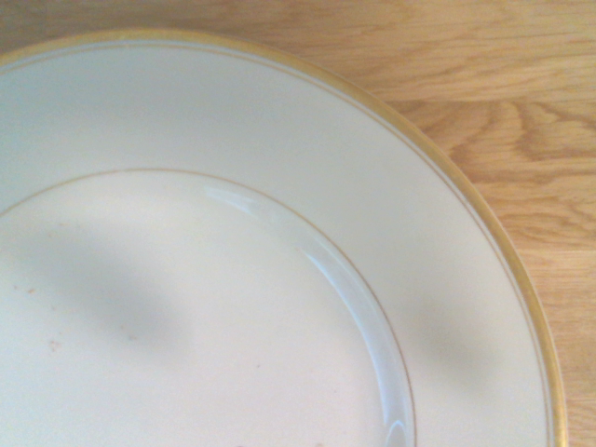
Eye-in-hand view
### does the point at x=132, y=116 sit further than 7 cm away from the lens
Answer yes or no.
yes

### Estimate the camera's range to the plate at x=280, y=280. Give it in cm. Digits only.
19.1

### Distance, the plate at x=280, y=280 to the point at x=424, y=62, in cm? Digits only.
9.1

### Let me know the depth of the point at x=424, y=62. Give it in cm. Digits only.
20.0

### Is the gap between the camera and the point at x=440, y=219 smaller than 29 cm? Answer yes or no.
yes

### Let me know the depth of the point at x=506, y=382. Give it in cm. Digits only.
17.3

### I'd like the distance from the camera to the point at x=177, y=43. Give it in cm. Digits only.
17.3

